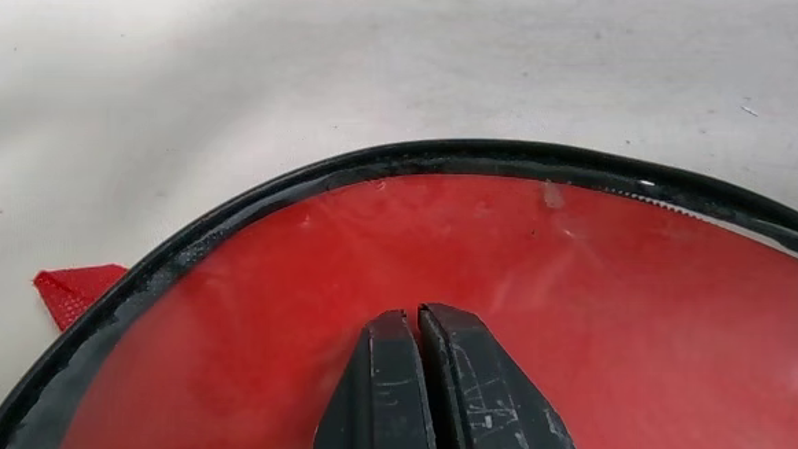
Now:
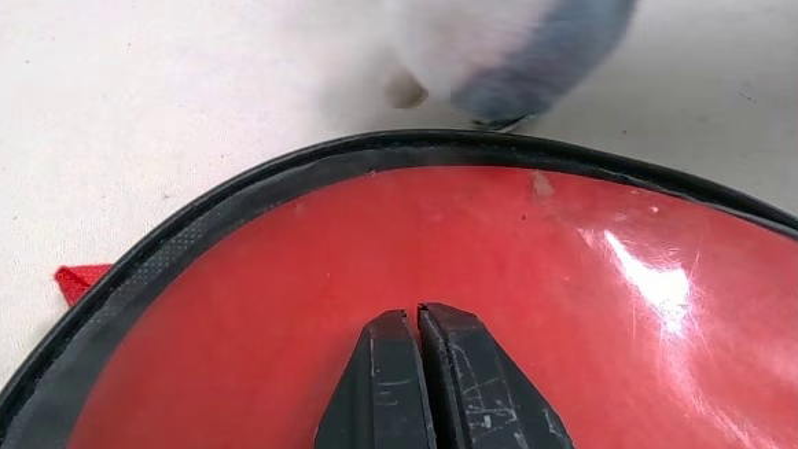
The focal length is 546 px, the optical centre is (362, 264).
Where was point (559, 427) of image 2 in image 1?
on the gripper
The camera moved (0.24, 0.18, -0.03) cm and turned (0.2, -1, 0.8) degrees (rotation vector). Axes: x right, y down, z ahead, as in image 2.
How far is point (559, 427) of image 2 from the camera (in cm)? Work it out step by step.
Same point in image 1: it moves with the camera, so can't triangulate
Depth ≈ 6.8 cm
